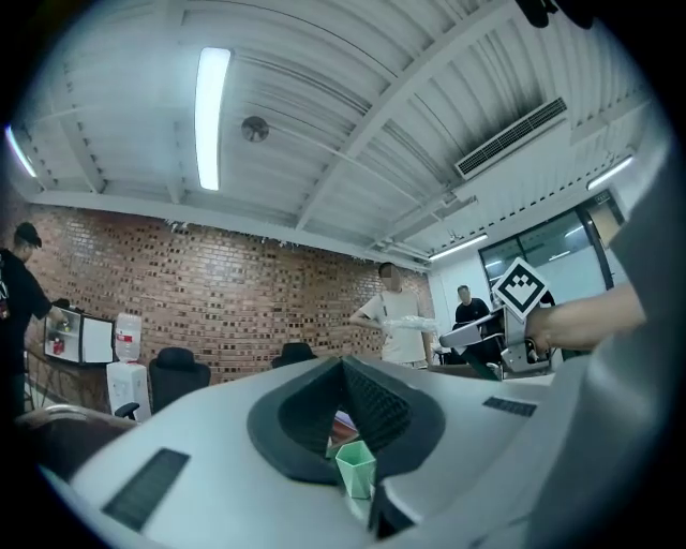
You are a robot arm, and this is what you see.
**Question:** Would the spot at pixel (274, 328) be more than 3m from the camera in this shot?
**Answer:** no

**Question:** the depth at the spot at pixel (316, 307) (m)? No need to be exact.
**Answer:** 2.5m

**Question:** What distance is the spot at pixel (465, 237) from the camera at (m)? No need to be exact.
**Answer:** 3.6m

